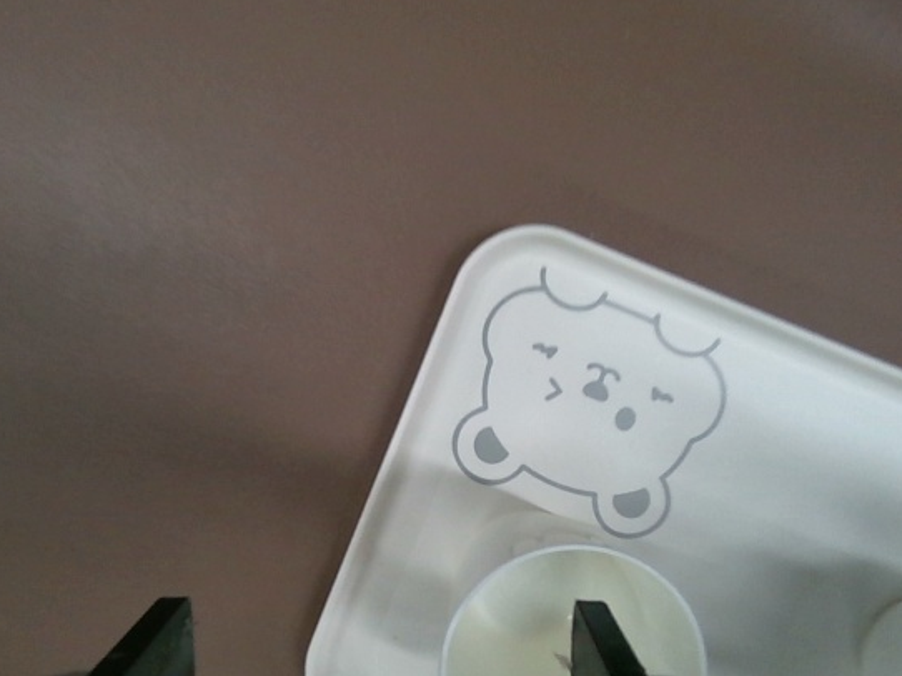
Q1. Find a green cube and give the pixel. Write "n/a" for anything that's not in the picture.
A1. n/a

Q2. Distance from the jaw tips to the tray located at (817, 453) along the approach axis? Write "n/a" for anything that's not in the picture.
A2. 103 millimetres

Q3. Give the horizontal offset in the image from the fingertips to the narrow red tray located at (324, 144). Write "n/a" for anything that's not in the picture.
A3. n/a

